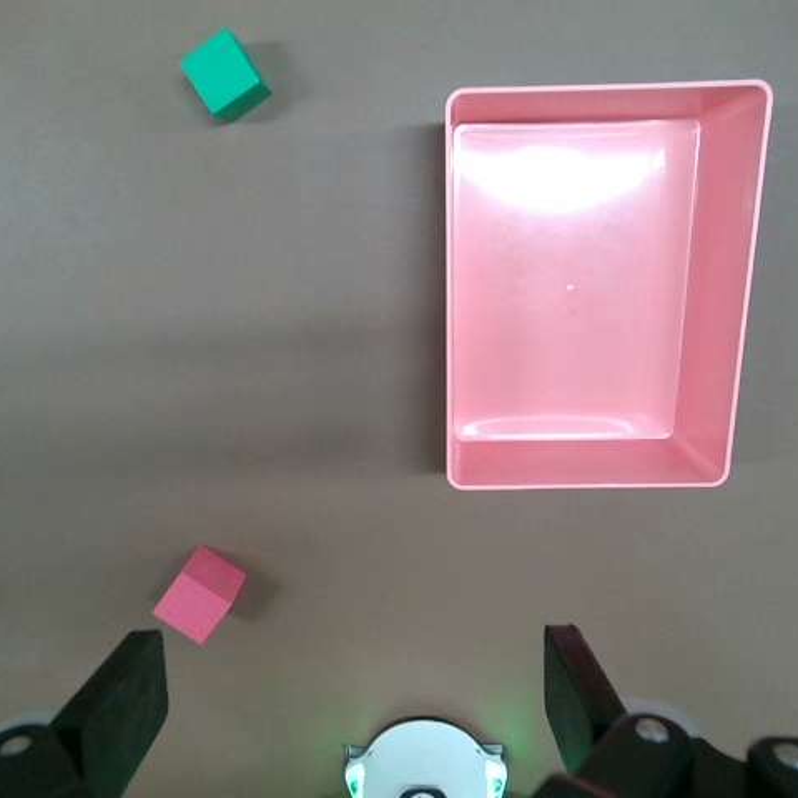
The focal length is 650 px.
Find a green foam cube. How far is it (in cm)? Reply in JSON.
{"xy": [221, 73], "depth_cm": 52.2}
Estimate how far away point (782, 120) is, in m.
0.56
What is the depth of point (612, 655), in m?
0.72
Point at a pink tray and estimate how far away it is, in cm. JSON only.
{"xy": [602, 203], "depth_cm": 58.5}
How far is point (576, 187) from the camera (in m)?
0.58
